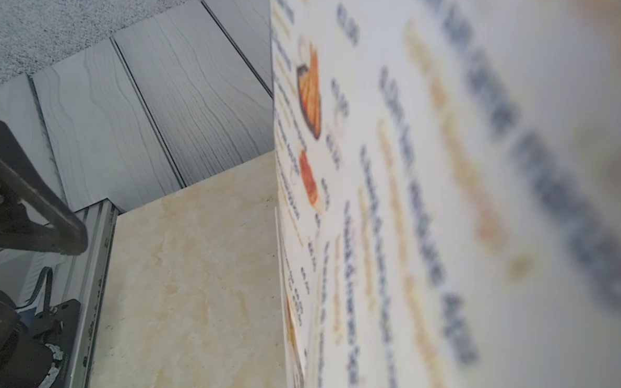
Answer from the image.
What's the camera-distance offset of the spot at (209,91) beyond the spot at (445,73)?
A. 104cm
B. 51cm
B.
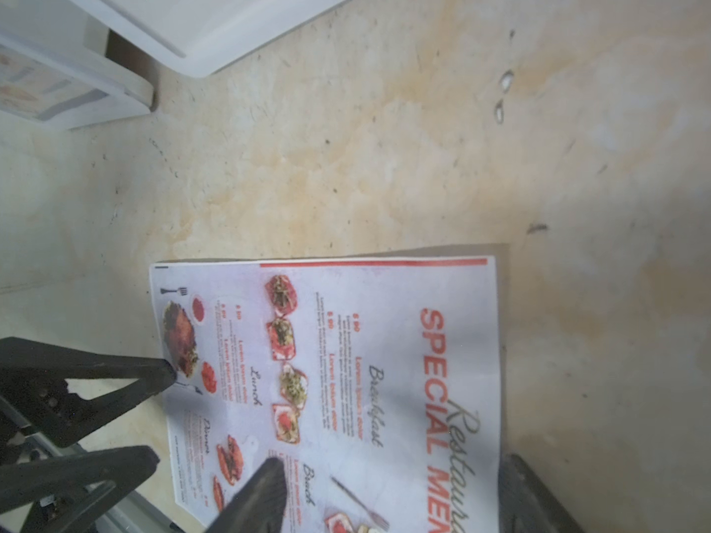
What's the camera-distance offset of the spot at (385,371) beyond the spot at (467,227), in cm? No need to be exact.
2cm.
